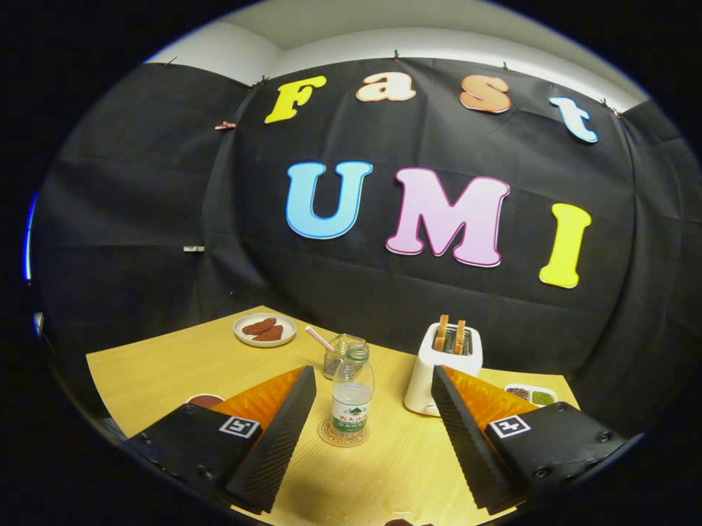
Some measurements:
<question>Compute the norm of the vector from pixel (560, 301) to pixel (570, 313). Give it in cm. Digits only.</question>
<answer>6.8</answer>
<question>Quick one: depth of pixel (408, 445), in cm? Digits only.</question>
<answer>28.7</answer>
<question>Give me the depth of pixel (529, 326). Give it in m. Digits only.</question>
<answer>0.562</answer>
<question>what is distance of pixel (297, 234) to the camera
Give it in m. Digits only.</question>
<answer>0.844</answer>
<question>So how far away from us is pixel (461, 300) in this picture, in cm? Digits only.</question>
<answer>64.5</answer>
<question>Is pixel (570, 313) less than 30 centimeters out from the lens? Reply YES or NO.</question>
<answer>NO</answer>
